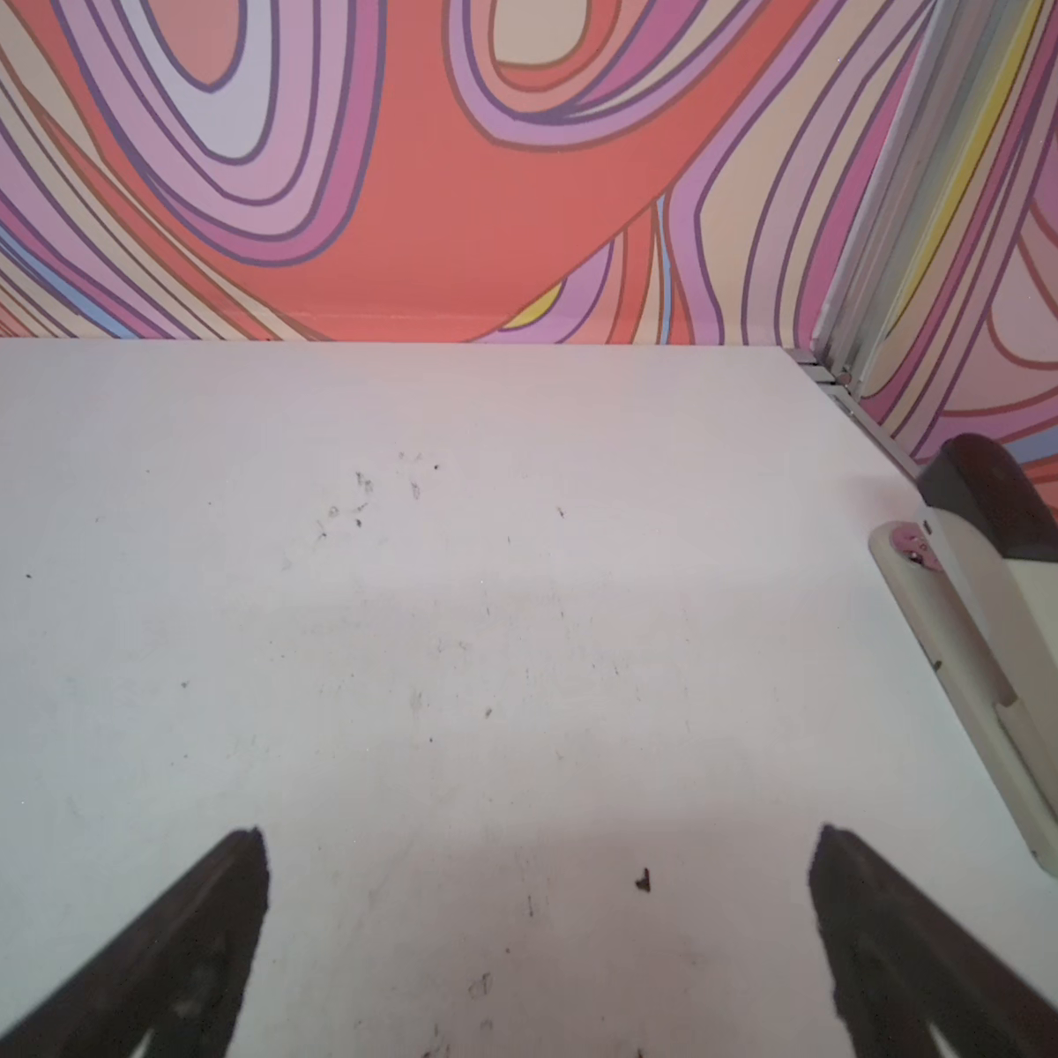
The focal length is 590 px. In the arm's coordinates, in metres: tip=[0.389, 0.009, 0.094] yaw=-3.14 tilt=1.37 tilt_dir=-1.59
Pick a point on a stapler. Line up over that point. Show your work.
Stapler: pixel (1038, 659)
Going straight down, the gripper lands at: (509, 1034)
Offset right in the picture ≈ 0.169 m
Offset up in the picture ≈ 0.087 m
Picture right, in the arm's axes = (cos(yaw), sin(yaw)) = (cos(-3.14), sin(-3.14)) = (-1.000, -0.002)
Picture up, in the arm's axes = (-sin(yaw), cos(yaw)) = (0.002, -1.000)
Move = offset right * picture right + offset up * picture up = 0.169 * (-1.000, -0.002) + 0.087 * (0.002, -1.000) = (-0.169, -0.087) m
Target = tip + move = (0.389, 0.009) + (-0.169, -0.087) = (0.220, -0.078) m
Length of the move = sqrt((-0.169)^2 + (-0.087)^2) = 0.190 m
Lined up before the move (within 0.02 m)? 0.190 >= 0.02, so no
